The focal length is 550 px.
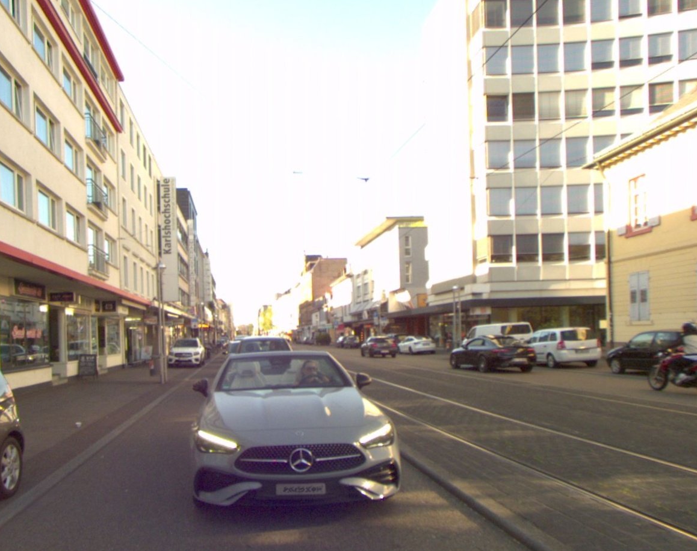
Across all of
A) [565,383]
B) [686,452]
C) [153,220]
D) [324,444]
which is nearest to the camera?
[324,444]

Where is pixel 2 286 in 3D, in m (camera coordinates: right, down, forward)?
(-9.37, 0.23, 13.52)

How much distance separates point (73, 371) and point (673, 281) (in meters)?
23.2

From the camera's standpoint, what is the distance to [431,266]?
49.8m

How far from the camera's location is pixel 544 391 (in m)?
14.6

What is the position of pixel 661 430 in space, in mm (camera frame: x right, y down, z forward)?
(4616, 2402, 8993)

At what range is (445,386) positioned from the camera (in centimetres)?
1587

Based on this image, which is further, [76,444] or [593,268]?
[593,268]

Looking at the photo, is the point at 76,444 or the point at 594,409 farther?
the point at 594,409

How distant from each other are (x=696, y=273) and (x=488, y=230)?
58.8 ft

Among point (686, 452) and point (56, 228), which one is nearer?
point (686, 452)

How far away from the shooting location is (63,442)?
26.9ft

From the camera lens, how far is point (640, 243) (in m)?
25.5

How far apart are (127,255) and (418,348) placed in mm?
21826

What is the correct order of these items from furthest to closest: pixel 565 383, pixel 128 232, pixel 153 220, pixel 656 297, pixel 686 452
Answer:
pixel 153 220 → pixel 128 232 → pixel 656 297 → pixel 565 383 → pixel 686 452

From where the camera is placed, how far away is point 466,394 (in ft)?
45.3

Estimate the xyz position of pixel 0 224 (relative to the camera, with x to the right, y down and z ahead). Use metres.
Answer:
(-9.41, -1.41, 13.68)

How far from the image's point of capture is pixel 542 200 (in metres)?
40.8

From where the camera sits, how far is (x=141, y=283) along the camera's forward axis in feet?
110

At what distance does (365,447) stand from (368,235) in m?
70.8

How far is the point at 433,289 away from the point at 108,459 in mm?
43686

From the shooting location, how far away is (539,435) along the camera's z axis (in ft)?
28.5

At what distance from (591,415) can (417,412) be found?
3.05m
